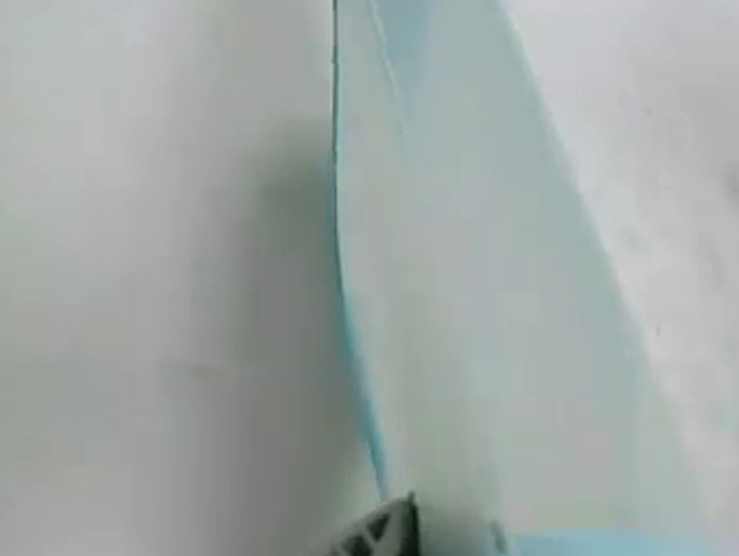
Estimate depth: pixel x=611, y=82.
A) 0.184 m
B) 0.507 m
C) 0.305 m
C
which is deeper pixel x=681, y=198 or pixel x=147, y=182
A) pixel x=147, y=182
B) pixel x=681, y=198
A
Can you tell how far pixel x=333, y=355 is from the camera?
A) 0.308 m
B) 0.443 m
C) 0.637 m
A
What depth would a depth sensor at the camera report for pixel x=108, y=79?
A) 0.226 m
B) 0.351 m
C) 0.543 m
B
How far is pixel x=267, y=228 from me, looking through this camera?
A) 0.323 m
B) 0.157 m
A
How far is pixel x=646, y=202 from me, looking through this camera?
A) 0.138 m
B) 0.294 m
B
